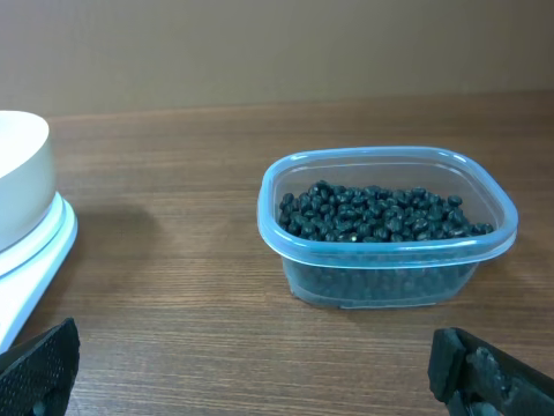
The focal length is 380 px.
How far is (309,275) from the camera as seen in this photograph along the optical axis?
243 mm

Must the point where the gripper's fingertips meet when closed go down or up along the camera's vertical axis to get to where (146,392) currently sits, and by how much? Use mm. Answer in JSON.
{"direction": "down", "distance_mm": 79}

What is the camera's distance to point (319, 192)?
0.978ft

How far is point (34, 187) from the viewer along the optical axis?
0.885 feet

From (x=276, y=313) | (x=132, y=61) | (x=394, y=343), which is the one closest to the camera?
(x=394, y=343)

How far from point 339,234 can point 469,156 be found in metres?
0.256

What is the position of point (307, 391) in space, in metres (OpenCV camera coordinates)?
(0.018, 0.110, 0.225)

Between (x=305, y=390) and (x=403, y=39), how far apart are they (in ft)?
1.584

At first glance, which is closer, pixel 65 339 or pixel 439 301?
pixel 65 339

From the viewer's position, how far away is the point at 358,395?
0.222 m

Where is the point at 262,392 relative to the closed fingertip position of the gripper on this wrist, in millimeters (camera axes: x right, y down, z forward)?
(-4, 76, 130)

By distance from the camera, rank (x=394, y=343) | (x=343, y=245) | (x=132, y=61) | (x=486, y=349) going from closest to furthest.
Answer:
1. (x=486, y=349)
2. (x=343, y=245)
3. (x=394, y=343)
4. (x=132, y=61)

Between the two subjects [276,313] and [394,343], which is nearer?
[394,343]

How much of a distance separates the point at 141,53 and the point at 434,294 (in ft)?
1.635

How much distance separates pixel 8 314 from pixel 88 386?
0.078 m

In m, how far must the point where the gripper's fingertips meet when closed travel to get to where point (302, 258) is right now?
0.128

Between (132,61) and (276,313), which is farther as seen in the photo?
(132,61)

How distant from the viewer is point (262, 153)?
45.6 centimetres

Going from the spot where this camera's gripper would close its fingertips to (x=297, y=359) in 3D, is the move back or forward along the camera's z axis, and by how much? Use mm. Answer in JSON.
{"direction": "forward", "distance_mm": 146}

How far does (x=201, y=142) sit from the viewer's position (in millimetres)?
486

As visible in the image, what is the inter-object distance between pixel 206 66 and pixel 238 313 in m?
0.403

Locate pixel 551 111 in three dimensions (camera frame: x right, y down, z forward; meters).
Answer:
(0.362, -0.128, 0.506)

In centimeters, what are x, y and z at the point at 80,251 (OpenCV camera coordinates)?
(-17.7, 3.9, 32.8)

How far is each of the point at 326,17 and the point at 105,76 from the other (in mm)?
335

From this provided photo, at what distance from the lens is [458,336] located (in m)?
0.090

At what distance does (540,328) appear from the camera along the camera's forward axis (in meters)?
0.253

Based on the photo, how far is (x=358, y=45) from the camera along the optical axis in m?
0.530
